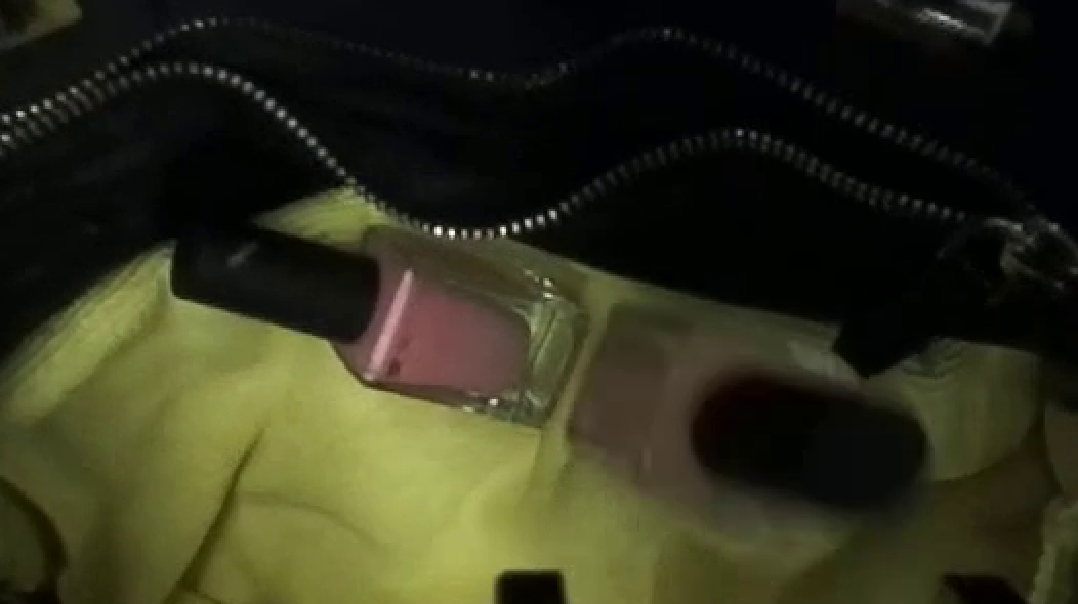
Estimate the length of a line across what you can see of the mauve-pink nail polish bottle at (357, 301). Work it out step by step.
Actual span: about 8.1 cm
Edges: (174, 253), (572, 359)
Apparent span = sqrt((572 - 174)^2 + (359 - 253)^2) = 412 px
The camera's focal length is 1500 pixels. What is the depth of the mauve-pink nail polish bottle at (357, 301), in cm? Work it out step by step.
Depth = focal length * actual span / apparent span = 1500 * 8.1 / 412 = 29.5 cm
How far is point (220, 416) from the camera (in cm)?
33.9
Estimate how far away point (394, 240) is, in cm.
29.1
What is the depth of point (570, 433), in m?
0.32
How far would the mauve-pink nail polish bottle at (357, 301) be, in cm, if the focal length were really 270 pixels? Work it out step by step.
Depth = focal length * actual span / apparent span = 270 * 8.1 / 412 = 5.3 cm
